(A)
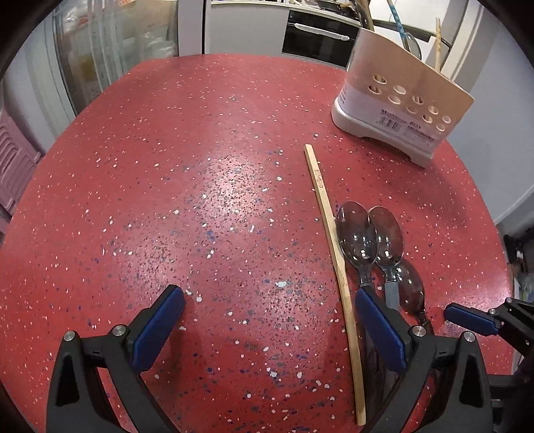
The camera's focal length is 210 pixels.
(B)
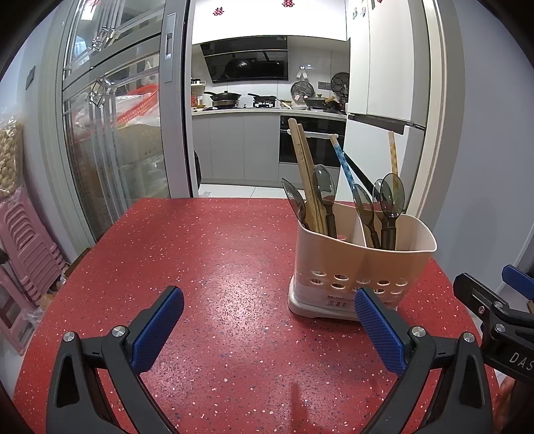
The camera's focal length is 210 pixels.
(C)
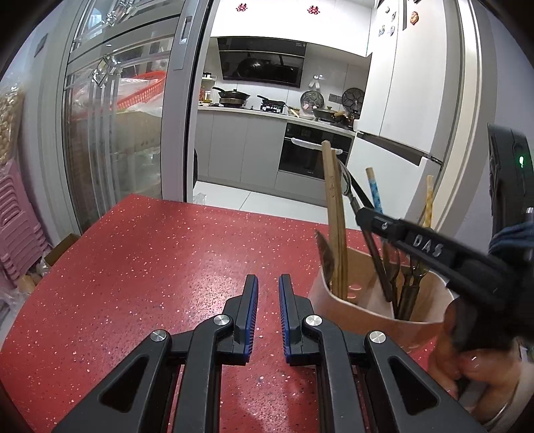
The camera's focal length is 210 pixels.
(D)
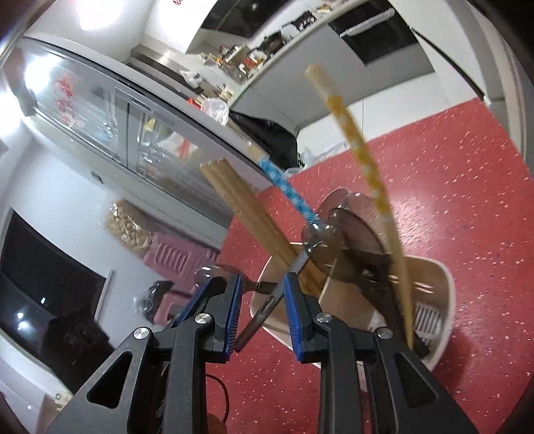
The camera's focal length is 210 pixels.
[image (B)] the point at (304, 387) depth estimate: 6.4 in
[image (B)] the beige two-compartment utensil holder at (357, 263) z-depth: 6.8 in
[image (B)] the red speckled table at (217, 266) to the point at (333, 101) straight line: 74.1 in
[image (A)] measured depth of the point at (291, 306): 4.7 in
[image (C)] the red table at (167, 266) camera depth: 11.6 in
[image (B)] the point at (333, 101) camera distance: 62.0 in
